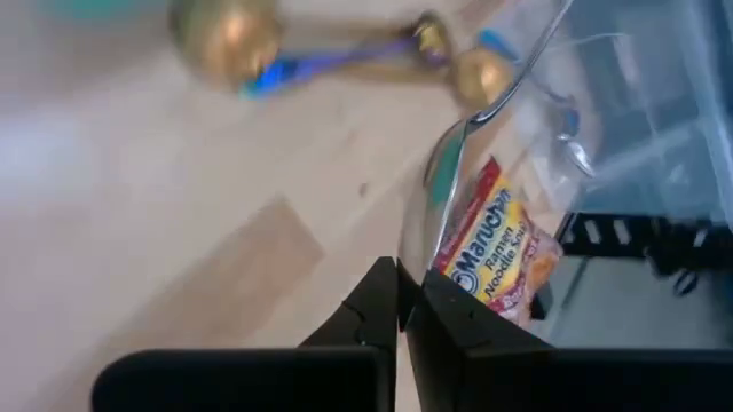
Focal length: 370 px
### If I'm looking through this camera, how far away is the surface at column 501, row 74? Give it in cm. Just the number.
30.7

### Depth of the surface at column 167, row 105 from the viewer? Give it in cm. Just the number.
17.6

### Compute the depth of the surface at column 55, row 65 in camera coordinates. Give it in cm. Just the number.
15.1

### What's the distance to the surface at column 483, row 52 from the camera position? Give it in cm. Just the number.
30.4

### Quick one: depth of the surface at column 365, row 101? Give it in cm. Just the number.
25.2

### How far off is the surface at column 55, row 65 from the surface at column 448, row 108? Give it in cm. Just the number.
25.0

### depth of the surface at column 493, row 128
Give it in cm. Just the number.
34.5

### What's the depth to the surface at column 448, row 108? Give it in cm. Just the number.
30.6

